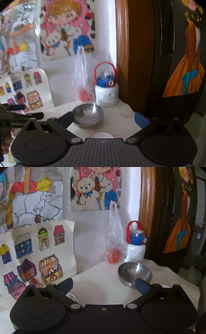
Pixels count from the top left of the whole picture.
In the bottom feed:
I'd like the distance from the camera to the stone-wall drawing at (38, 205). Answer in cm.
18.0 cm
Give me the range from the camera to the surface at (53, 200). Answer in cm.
20.2 cm
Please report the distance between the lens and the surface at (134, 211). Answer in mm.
450 mm
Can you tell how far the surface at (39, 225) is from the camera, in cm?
20.3 cm
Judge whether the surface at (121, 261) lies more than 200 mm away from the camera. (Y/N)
Y
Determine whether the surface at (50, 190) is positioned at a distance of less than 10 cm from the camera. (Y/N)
N
